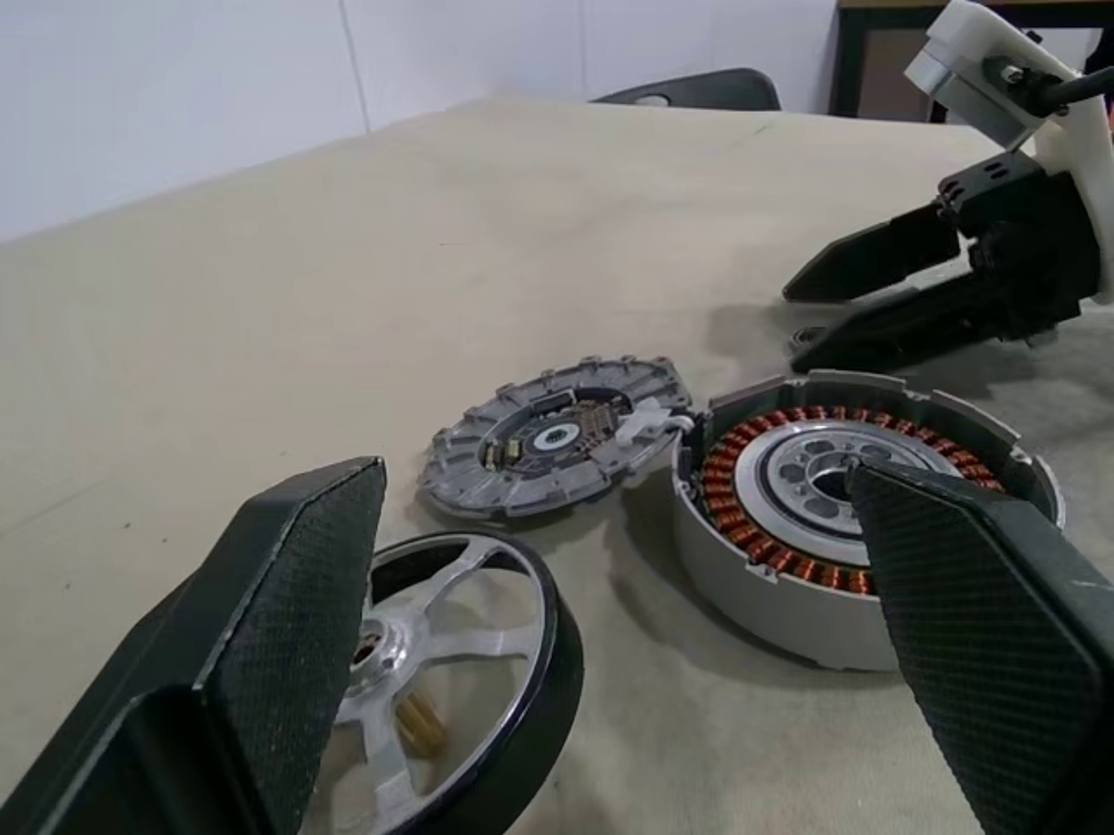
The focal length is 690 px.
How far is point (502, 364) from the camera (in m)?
0.290
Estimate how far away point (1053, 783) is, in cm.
6.1
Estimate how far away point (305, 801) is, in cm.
7.2
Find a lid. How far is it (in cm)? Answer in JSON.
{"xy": [547, 444], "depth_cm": 22.0}
